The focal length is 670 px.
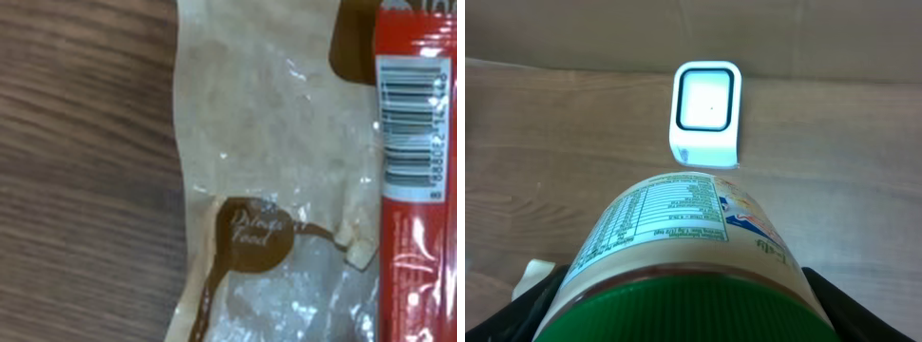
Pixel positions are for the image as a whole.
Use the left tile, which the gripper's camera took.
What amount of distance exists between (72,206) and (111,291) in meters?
0.03

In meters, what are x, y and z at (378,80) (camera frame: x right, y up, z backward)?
(0.032, 0.019, -0.138)

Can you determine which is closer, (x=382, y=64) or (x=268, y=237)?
(x=382, y=64)

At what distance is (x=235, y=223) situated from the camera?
18.2 centimetres

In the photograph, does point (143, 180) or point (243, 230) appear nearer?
point (243, 230)

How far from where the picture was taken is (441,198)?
142 millimetres

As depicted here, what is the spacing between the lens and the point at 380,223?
152 mm

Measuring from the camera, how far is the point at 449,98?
0.14 meters

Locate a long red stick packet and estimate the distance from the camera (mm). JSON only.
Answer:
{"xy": [439, 267], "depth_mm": 149}

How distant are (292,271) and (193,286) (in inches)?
1.14

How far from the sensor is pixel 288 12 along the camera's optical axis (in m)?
0.15

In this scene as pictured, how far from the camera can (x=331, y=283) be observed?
17.5cm

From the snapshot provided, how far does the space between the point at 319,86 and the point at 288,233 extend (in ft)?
0.15

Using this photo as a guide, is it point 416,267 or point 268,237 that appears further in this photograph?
point 268,237

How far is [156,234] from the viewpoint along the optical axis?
0.682ft

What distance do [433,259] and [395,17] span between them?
0.184 ft

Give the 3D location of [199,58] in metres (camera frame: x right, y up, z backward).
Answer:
(-0.007, 0.028, -0.170)

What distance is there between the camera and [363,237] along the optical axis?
0.529 feet
